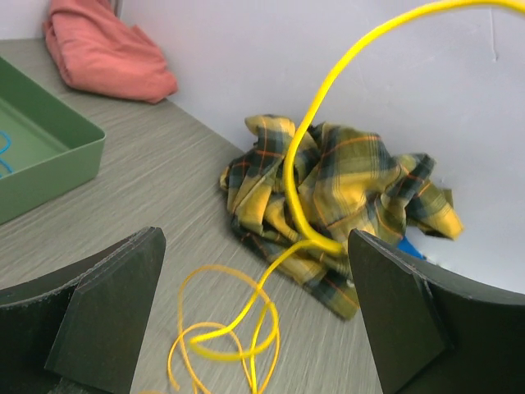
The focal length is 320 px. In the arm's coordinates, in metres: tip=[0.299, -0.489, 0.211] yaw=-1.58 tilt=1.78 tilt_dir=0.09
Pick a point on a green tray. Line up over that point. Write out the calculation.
Green tray: pixel (53, 139)
Spot straight below the gripper: below the picture
Error right in the picture: about -0.196 m
Error up in the picture: about 0.244 m
Picture right, in the arm's axes = (cos(yaw), sin(yaw)) = (cos(-1.58), sin(-1.58)) = (-0.009, -1.000)
Picture up, in the arm's axes = (-sin(yaw), cos(yaw)) = (1.000, -0.009)
Move = error right * picture right + error up * picture up = -0.196 * (-0.009, -1.000) + 0.244 * (1.000, -0.009) = (0.246, 0.194) m
New position = tip + move = (0.299, -0.489) + (0.246, 0.194) = (0.545, -0.295) m
Distance to move = sqrt(0.246^2 + 0.194^2) = 0.313 m
Already lined up (within 0.02 m)? 0.313 >= 0.02, so no
